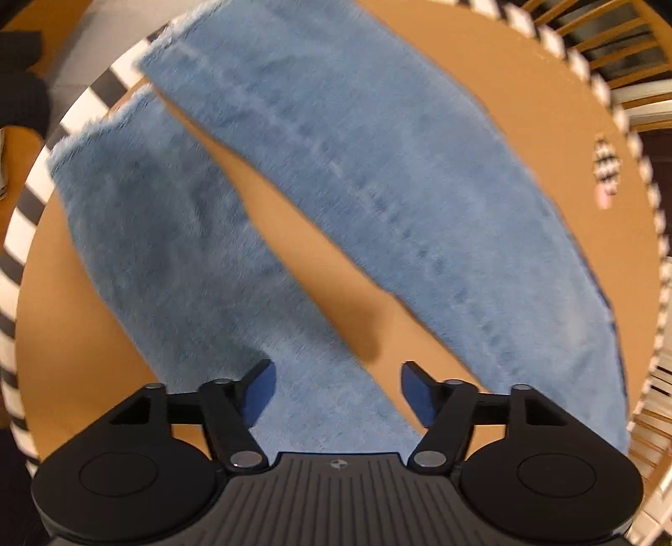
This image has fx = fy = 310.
the point at 515,441 distance from viewpoint (cm) = 6
larger camera distance the point at 185,486 or the point at 563,77 = point at 563,77
distance from camera to the round tan table located at 538,97 (cm) = 23
